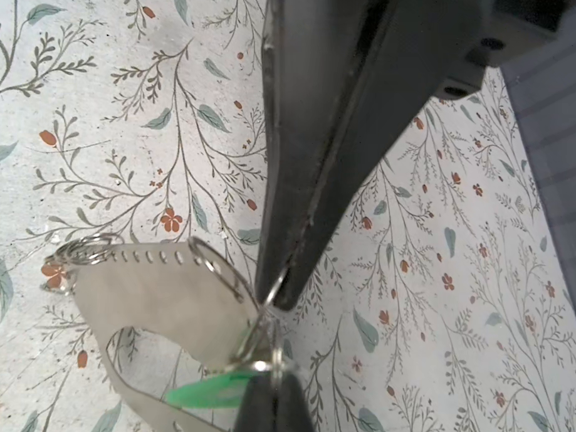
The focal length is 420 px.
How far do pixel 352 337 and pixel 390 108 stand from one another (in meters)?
0.286

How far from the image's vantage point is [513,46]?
4.53 inches

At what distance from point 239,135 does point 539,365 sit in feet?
1.307

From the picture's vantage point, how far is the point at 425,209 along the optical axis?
0.452 m

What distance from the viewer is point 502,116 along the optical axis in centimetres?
61.9

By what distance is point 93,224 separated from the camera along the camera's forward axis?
261 millimetres

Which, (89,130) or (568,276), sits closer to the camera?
(89,130)

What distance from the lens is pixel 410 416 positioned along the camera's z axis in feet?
1.191

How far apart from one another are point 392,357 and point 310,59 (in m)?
0.326

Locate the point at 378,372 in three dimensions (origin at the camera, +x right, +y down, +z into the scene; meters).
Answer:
(0.071, 0.114, 0.357)

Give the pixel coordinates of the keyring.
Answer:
(152, 296)

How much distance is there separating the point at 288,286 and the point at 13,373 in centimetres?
19.3

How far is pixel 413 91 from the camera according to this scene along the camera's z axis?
8.7cm

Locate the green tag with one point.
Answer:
(210, 392)

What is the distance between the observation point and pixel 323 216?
0.097 m

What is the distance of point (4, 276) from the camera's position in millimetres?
229

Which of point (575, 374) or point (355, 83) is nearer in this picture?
point (355, 83)

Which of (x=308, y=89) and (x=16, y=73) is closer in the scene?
(x=308, y=89)

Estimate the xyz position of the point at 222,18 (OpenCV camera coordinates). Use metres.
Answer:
(-0.061, -0.170, 0.366)
